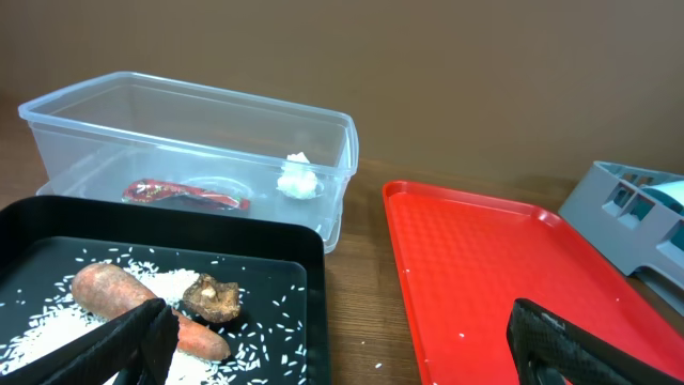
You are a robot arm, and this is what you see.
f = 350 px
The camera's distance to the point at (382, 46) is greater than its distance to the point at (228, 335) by twenty-seven centimetres.
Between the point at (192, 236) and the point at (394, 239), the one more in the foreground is the point at (192, 236).
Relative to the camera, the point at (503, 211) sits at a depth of fifty-five centimetres.
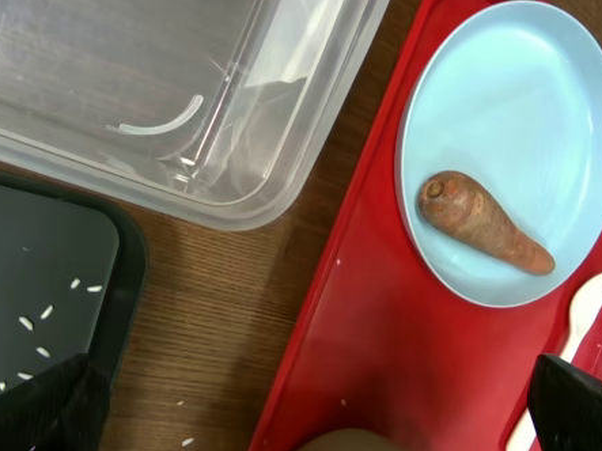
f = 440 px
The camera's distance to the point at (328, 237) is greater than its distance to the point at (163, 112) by five centimetres.
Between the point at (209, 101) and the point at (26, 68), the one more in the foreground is the point at (26, 68).
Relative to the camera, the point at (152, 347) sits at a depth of twenty-two centimetres.
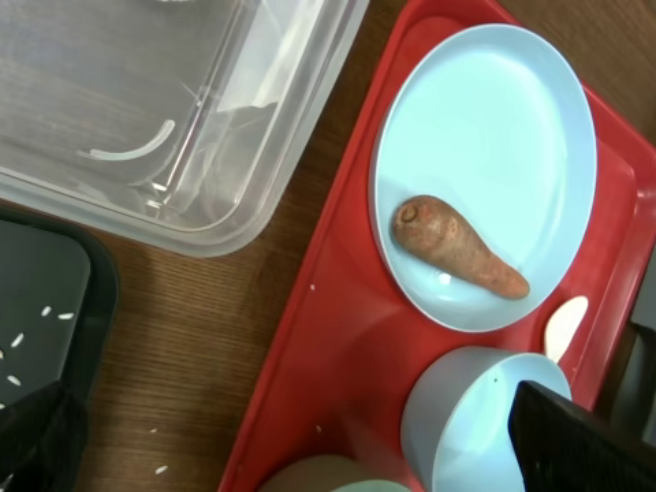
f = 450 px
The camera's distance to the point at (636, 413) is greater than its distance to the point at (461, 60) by fourteen centimetres.
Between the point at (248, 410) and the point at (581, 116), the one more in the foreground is the point at (248, 410).
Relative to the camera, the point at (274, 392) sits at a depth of twenty-five centimetres.
